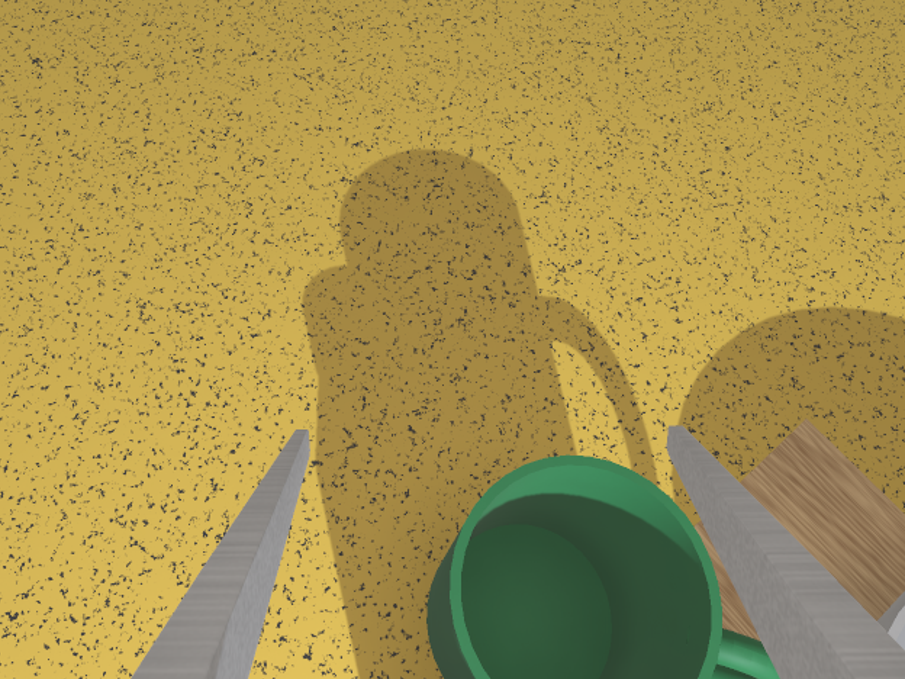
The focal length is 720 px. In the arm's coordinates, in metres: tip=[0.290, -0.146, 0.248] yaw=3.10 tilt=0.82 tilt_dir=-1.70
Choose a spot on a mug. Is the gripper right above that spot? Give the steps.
Mug: pixel (583, 586)
Where the gripper would land if it went straight down: (437, 544)
Gap right in the image ~ 0.058 m
Gap up in the image ~ -0.017 m
Image right, in the arm's axes = (cos(yaw), sin(yaw)) = (cos(3.10), sin(3.10)) = (-0.999, 0.042)
Image up, in the arm's axes = (-sin(yaw), cos(yaw)) = (-0.042, -0.999)
Move = gap right * image right + gap up * image up = 0.058 * (-0.999, 0.042) + (-0.017) * (-0.042, -0.999) = (-0.057, 0.019) m
New position = tip + move = (0.290, -0.146) + (-0.057, 0.019) = (0.233, -0.127) m
Length of the move = sqrt((-0.057)**2 + 0.019**2) = 0.060 m
Lined up (within 0.02 m)? 0.060 >= 0.02, so no
